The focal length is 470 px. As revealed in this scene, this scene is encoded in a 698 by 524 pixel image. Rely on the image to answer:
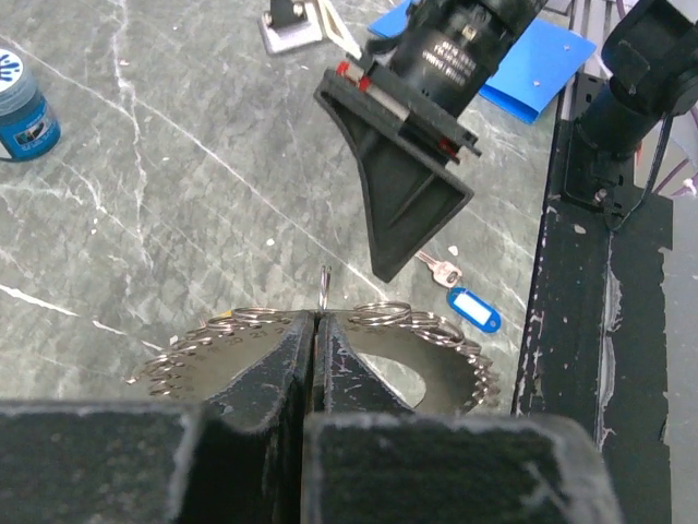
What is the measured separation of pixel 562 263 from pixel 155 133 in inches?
15.56

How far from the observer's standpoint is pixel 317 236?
409mm

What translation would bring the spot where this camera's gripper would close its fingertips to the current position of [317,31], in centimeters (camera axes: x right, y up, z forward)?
(-0.9, 15.5, 12.9)

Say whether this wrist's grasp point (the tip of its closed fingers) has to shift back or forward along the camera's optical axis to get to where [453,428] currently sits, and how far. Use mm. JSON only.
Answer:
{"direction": "back", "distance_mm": 116}

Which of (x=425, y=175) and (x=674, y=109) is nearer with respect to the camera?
(x=425, y=175)

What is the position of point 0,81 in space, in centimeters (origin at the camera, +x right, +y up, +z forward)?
(-27.2, 14.1, 35.8)

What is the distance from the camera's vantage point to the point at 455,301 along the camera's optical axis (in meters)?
0.39

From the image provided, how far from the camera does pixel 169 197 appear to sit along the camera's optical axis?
40.9 centimetres

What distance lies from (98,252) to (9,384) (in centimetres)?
11.4

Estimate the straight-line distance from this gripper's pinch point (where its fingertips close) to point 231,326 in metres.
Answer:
0.05

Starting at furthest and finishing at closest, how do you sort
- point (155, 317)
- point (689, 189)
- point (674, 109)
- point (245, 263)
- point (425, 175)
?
point (689, 189) > point (674, 109) > point (245, 263) > point (155, 317) > point (425, 175)

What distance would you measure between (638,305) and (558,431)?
0.45m

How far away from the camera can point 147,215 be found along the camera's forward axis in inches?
15.62

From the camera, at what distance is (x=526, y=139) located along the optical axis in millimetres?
504

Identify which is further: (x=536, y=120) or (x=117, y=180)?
(x=536, y=120)

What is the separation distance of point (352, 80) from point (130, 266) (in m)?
0.23

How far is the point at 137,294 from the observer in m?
0.36

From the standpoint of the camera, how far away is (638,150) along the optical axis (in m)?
0.51

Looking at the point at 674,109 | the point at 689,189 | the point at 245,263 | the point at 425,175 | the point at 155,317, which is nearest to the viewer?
the point at 425,175

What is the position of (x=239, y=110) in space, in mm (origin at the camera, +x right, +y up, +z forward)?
(-110, 152, 471)

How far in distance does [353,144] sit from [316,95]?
0.03 m

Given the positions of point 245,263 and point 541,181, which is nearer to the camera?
point 245,263

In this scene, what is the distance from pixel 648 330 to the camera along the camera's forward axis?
15.76 inches

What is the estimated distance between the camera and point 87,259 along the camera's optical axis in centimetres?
37.0

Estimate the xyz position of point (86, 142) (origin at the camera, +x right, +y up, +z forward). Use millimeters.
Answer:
(-242, 110, 426)

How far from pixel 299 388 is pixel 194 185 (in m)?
0.37

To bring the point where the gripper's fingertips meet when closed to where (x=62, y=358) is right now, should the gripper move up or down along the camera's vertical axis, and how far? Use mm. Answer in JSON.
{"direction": "down", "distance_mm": 51}
